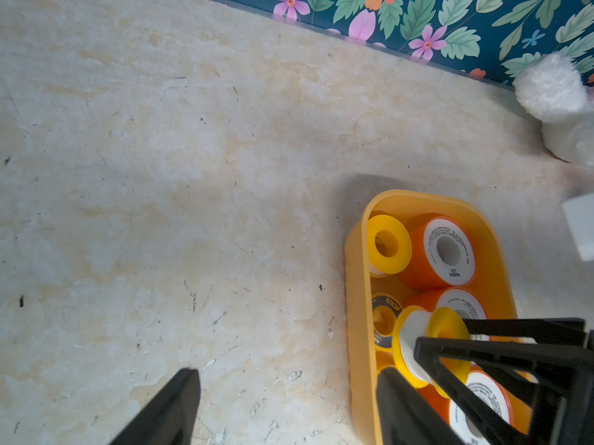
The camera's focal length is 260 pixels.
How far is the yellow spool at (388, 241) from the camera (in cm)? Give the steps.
Physical size ~ 5.7 cm
Edge pixels: (385, 214), (392, 273)
Apparent size = sqrt((392 - 385)**2 + (273 - 214)**2) = 59 px
Depth = focal length * physical size / apparent size = 260 * 5.7 / 59 = 25.1 cm
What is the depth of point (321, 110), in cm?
35.8
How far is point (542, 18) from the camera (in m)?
0.42
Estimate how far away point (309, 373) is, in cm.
25.3
